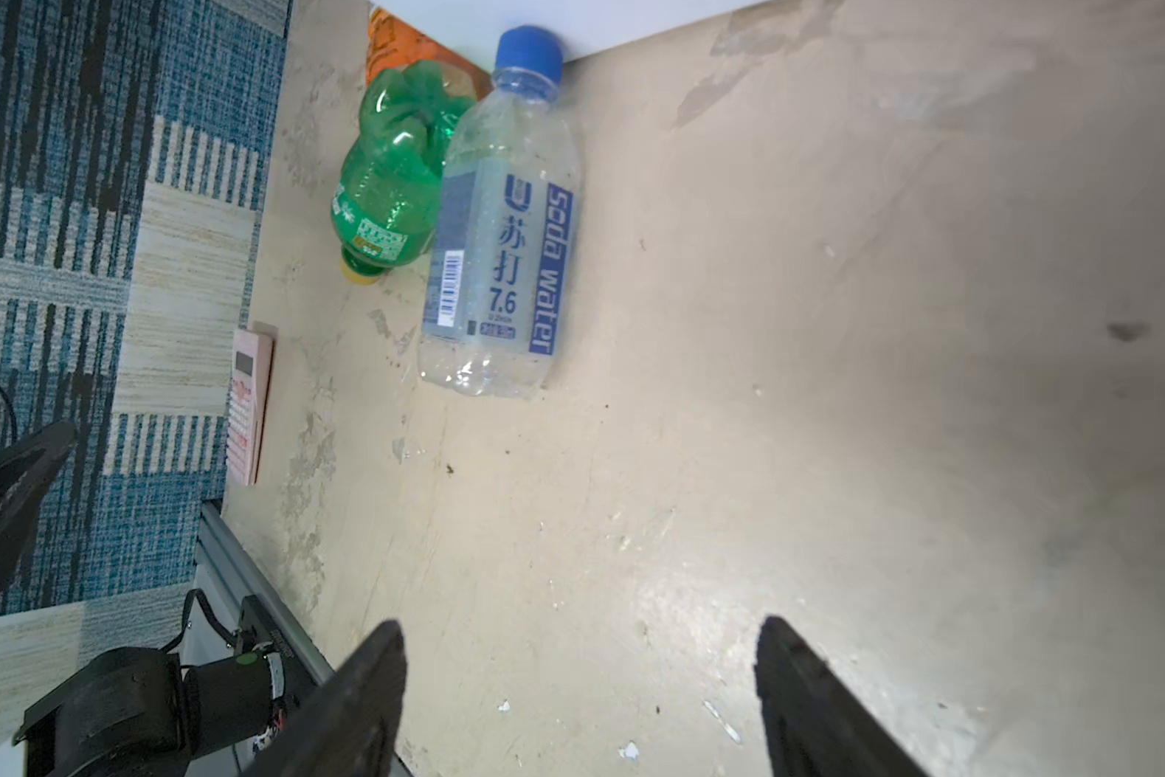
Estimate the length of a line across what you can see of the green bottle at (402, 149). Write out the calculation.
Physical size: about 14.9 cm
Edges: (362, 282), (430, 61)
Size in the image = sqrt((430 - 362)^2 + (282 - 61)^2) = 231 px
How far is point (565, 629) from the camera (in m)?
0.24
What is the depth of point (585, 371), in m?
0.24
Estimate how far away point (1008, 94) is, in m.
0.15
